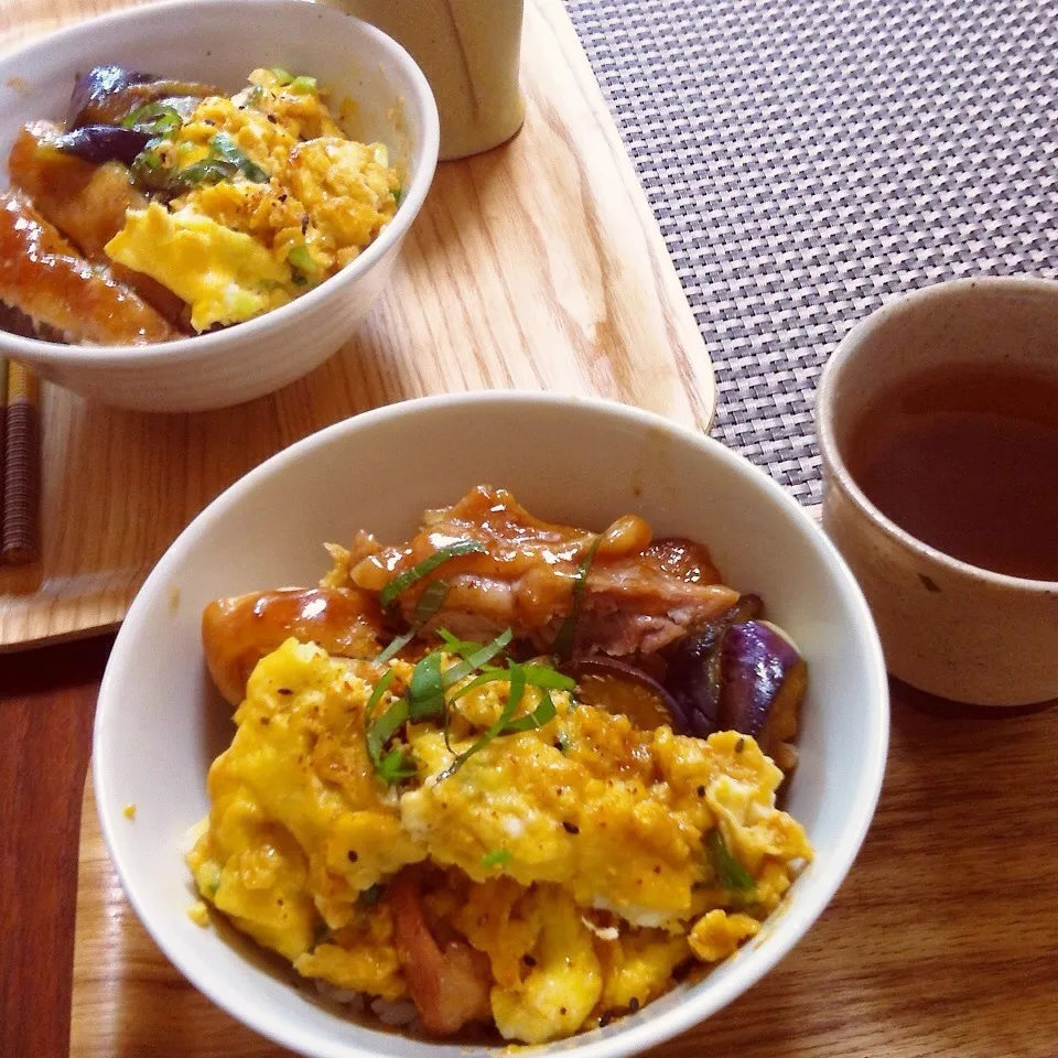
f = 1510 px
How long is the glazed chicken near (x=484, y=592), as best you can tell? Use mm. Just the number. 97
What would the scrambled egg near (x=497, y=842) measure tip to tip? Use mm. Just the number. 100
How far is the glazed chicken near (x=484, y=592) from where the picture was taken? Use mm. Just the number. 286
